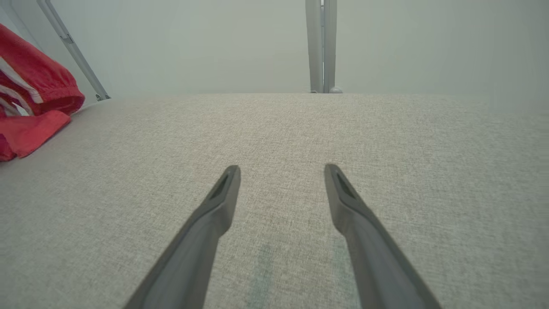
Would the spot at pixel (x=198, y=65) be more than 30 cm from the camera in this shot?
yes
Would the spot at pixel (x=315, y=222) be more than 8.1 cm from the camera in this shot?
yes
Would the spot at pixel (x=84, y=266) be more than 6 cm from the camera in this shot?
yes
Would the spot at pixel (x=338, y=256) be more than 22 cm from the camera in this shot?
no
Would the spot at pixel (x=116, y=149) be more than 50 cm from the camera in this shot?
no
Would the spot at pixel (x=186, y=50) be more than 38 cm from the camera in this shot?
yes
